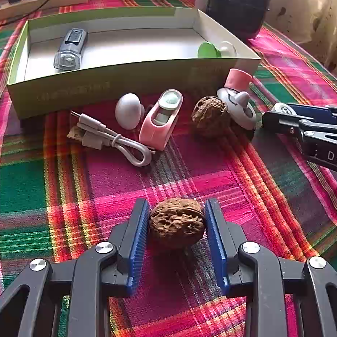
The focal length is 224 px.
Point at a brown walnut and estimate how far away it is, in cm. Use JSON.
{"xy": [176, 222], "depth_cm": 10.3}
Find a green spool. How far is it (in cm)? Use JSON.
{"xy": [207, 50], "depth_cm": 22.2}
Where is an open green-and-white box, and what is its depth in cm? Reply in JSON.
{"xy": [132, 82], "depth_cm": 17.5}
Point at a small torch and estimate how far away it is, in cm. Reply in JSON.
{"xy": [69, 50], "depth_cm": 18.1}
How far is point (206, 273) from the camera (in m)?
0.111
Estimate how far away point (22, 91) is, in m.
0.130
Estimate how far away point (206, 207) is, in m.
0.112
